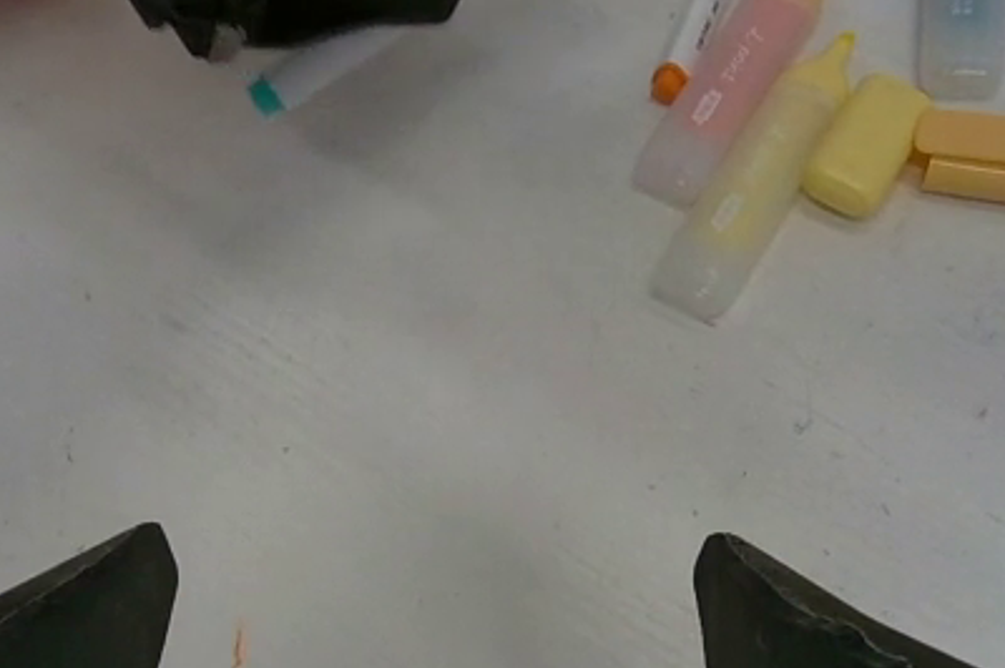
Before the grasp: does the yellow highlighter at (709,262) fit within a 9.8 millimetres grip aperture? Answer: No
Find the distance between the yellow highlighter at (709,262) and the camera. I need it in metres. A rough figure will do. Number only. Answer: 0.28
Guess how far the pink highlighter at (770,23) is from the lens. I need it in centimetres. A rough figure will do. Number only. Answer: 30
